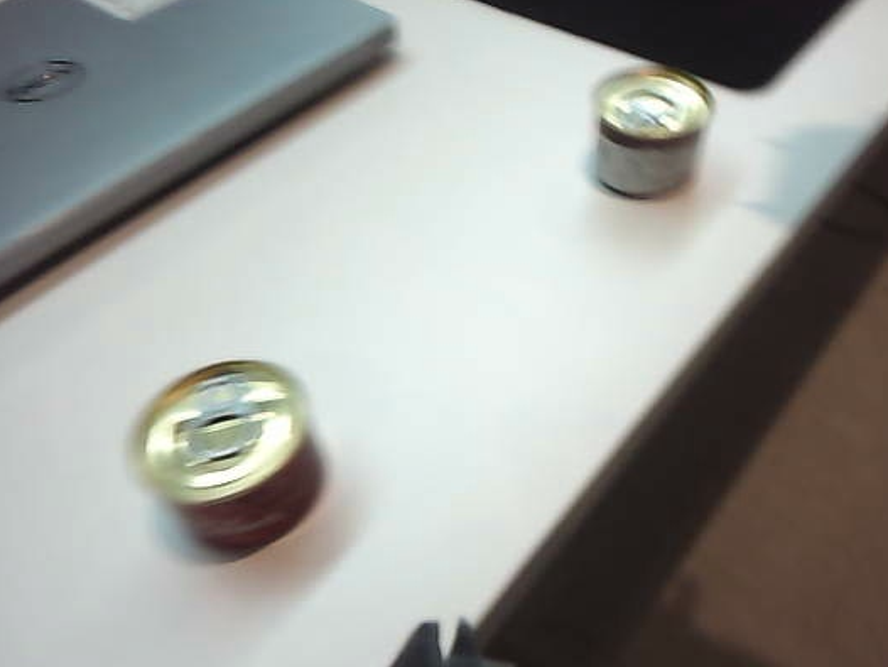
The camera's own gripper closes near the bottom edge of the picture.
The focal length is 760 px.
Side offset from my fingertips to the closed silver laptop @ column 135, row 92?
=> left: 0.192 m
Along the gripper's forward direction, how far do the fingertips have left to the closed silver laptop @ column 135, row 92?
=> 0.345 m
